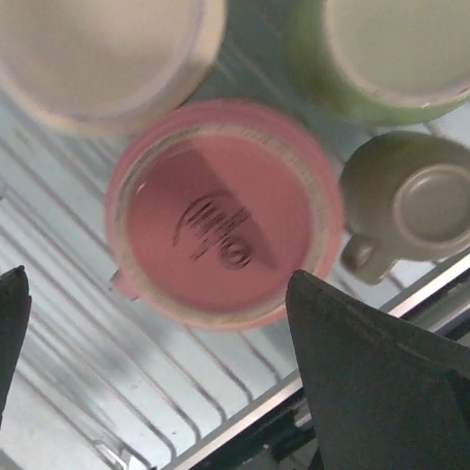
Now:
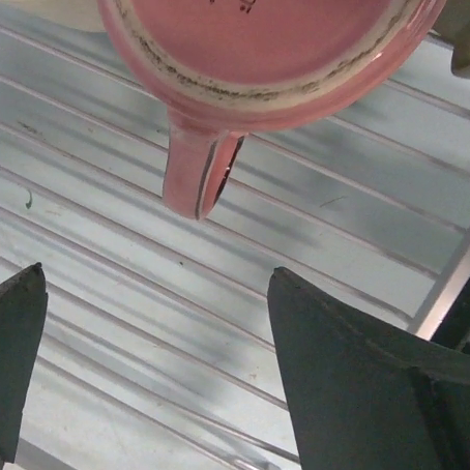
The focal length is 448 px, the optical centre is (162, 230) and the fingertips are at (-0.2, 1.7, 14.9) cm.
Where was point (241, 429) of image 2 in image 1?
[113, 419]
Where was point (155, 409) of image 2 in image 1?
[48, 388]
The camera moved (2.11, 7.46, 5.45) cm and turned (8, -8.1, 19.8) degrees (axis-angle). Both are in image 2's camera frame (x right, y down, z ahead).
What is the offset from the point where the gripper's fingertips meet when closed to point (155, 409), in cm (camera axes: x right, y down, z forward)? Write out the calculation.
In image 1: (48, 388)
Lens distortion: small
Without the rotation = (48, 388) rotated by (-8, 8.1, -19.8) degrees = (181, 478)
Parallax in y = 478 - 409 = 69 px
Pixels from centre = 478 - 230 = 248 px
Depth = (focal length * move down - pixels from centre * move ahead) / parallax = (448 * 7.46 - 248 * 5.45) / 69 = (3342.08 - 1351.6) / 69 = 1990.48 / 69 = 28.8 cm
Right of the camera = (x - centre x) * depth / focal length = (155 - 162) * 28.8 / 448 = -0.5 cm
Down from the camera = (y - centre y) * depth / focal length = (409 - 230) * 28.8 / 448 = 11.5 cm
From the fingertips = (right, down, depth) - fingertips = (-0.5, 11.5, 28.8) - (-0.2, 1.7, 14.9) = (-0.3, 9.8, 13.9) cm
Between the fingers? no
